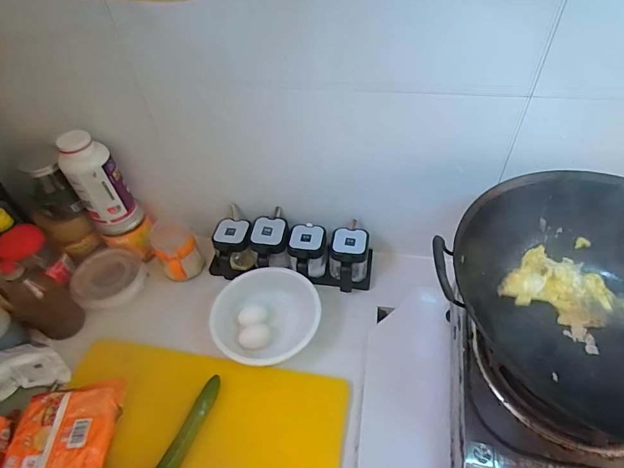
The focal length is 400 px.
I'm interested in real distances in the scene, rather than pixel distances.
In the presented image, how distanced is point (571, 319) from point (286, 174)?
55.9cm

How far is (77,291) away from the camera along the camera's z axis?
0.769m

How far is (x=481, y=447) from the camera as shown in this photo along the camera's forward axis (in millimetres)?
477

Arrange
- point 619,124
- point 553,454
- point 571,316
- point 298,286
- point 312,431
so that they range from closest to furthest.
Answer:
point 553,454, point 571,316, point 312,431, point 298,286, point 619,124

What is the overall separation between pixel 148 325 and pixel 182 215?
0.776 feet

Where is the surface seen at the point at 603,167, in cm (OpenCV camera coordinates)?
(108.0, -24.5, 145.1)

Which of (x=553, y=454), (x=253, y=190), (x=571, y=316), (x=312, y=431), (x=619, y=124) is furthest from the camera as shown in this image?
(x=619, y=124)

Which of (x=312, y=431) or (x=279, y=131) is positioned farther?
(x=279, y=131)

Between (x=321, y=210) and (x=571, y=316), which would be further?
(x=321, y=210)

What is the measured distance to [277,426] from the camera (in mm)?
637

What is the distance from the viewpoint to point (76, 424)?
0.593m

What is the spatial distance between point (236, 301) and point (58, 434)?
322 mm

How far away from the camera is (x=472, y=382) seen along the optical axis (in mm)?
536

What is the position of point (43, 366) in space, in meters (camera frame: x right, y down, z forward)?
(-0.440, 0.218, 0.659)

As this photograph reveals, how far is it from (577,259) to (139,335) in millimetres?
802

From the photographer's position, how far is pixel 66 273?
79.5 centimetres

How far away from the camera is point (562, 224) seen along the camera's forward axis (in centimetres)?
58.9

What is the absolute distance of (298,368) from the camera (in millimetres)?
679

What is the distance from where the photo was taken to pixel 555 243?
599 millimetres

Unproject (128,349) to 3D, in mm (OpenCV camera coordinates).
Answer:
(-338, 213, 738)

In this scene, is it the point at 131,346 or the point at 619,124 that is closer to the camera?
the point at 131,346

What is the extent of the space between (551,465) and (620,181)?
1.263 feet

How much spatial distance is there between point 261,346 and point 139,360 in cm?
23.0
